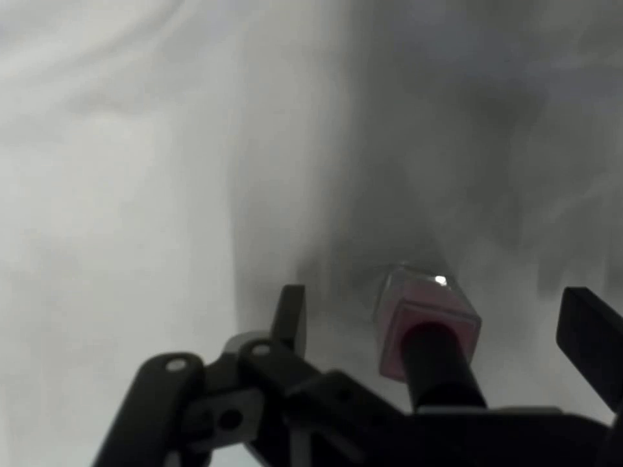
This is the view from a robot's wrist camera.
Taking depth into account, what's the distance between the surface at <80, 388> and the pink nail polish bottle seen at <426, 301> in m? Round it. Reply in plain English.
Best guess: 0.15m.

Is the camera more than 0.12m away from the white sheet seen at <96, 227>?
yes

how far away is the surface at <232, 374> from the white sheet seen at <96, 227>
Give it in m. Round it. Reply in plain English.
I get 0.11m.

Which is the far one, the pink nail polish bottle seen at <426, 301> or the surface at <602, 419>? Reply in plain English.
That's the surface at <602, 419>.

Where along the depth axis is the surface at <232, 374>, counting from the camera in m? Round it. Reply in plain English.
About 0.11m from the camera.

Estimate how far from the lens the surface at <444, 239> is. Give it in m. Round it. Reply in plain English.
It's about 0.18m away.

